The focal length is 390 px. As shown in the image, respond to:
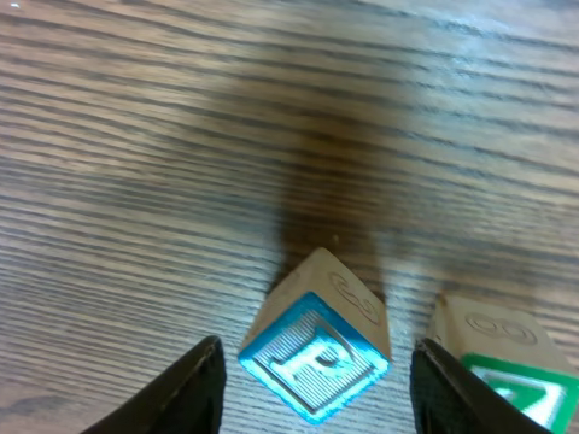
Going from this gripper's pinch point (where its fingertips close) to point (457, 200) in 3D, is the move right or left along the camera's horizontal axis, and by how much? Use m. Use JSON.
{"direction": "right", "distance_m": 0.043}

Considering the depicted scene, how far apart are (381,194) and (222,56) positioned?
0.200ft

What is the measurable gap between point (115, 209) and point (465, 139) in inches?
4.36

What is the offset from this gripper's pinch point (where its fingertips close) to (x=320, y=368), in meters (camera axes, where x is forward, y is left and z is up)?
(-0.002, -0.001, -0.002)

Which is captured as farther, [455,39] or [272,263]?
[272,263]

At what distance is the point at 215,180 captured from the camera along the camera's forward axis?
12.3cm

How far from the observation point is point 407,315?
124 mm

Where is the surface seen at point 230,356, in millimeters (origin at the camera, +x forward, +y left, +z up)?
(140, 20, -49)

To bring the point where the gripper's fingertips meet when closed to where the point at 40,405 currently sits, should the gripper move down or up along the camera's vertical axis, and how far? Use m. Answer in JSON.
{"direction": "down", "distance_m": 0.041}

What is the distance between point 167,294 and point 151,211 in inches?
1.17

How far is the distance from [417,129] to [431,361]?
0.204ft

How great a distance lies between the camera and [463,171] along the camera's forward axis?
10.9cm

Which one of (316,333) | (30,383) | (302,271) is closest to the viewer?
(316,333)

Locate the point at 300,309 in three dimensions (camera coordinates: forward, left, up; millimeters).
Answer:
(92, -3, -22)

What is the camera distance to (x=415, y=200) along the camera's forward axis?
11.3 centimetres

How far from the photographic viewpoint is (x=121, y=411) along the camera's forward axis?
0.062 meters

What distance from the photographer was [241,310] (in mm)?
134

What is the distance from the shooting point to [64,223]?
137 millimetres

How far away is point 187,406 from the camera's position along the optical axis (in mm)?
71

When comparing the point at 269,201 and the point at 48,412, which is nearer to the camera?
the point at 269,201

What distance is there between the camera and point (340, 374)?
9.2 centimetres

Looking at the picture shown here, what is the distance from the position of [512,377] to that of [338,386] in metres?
0.042

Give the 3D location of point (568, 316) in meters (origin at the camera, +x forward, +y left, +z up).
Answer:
(0.114, -0.086, -0.031)

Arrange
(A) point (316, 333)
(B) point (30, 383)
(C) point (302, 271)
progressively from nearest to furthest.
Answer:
1. (A) point (316, 333)
2. (C) point (302, 271)
3. (B) point (30, 383)

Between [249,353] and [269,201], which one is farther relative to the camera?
[269,201]

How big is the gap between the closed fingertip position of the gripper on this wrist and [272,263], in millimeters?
40

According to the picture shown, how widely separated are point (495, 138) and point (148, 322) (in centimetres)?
12.8
